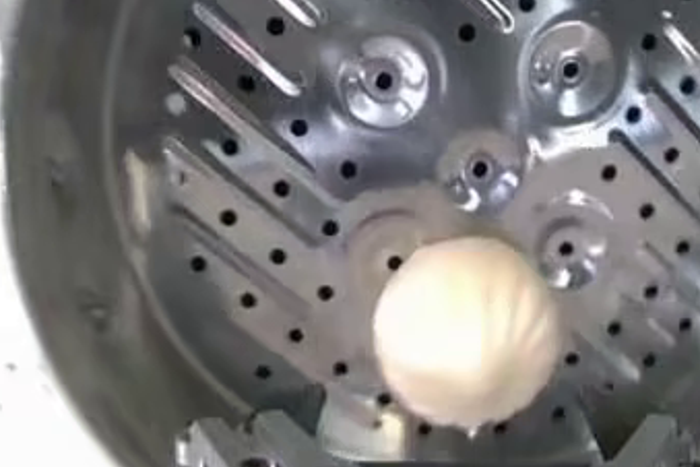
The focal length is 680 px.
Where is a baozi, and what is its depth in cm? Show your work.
Pixel: (467, 331)
Edges: (399, 400), (533, 266)
Apparent span = sqrt((533 - 399)**2 + (400 - 266)**2) = 190 px
Physical span ~ 7.4 cm
Distance from the camera = focal length * physical span / apparent span = 680 * 7.4 / 190 = 26.5 cm
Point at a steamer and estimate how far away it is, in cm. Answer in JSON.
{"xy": [684, 104], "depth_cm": 26.9}
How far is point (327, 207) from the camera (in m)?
0.266
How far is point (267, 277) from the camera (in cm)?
27.3
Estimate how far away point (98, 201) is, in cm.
23.4
